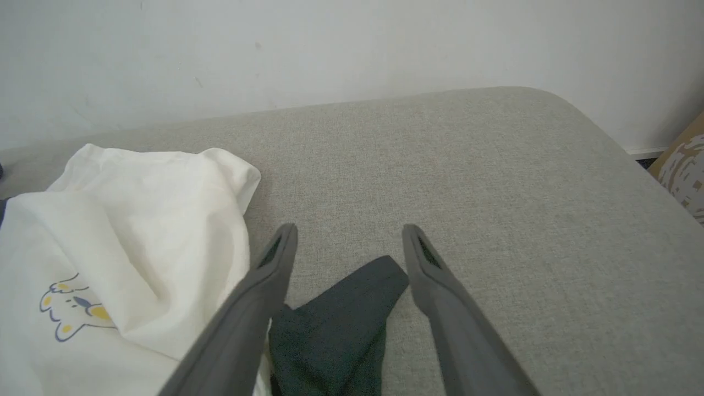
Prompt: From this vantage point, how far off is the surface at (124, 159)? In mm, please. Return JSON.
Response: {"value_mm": 311}

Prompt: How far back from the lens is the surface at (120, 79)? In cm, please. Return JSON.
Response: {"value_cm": 47.1}

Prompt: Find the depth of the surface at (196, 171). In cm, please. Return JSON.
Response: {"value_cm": 23.4}

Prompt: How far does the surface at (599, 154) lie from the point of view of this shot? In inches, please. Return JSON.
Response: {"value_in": 11.0}

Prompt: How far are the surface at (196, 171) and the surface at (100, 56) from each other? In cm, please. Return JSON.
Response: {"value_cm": 41.5}

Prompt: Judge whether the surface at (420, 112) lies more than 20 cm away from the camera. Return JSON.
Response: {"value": true}

